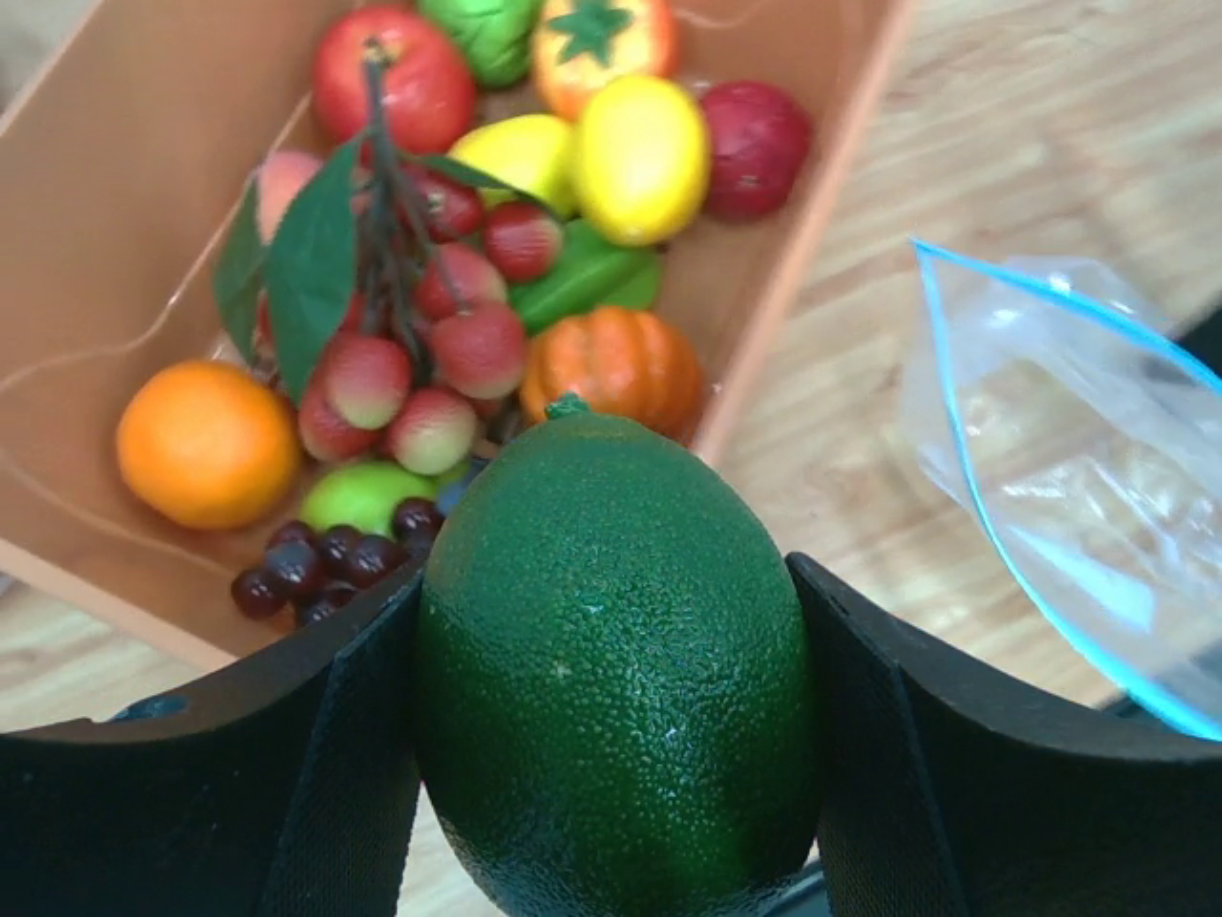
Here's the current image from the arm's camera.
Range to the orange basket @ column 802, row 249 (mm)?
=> 252 mm
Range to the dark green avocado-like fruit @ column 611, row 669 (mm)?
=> 94 mm
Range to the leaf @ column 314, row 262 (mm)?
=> 258 mm
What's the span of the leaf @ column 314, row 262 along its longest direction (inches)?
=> 3.0 in
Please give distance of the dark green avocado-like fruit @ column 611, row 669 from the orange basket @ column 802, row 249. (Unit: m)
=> 0.196 m
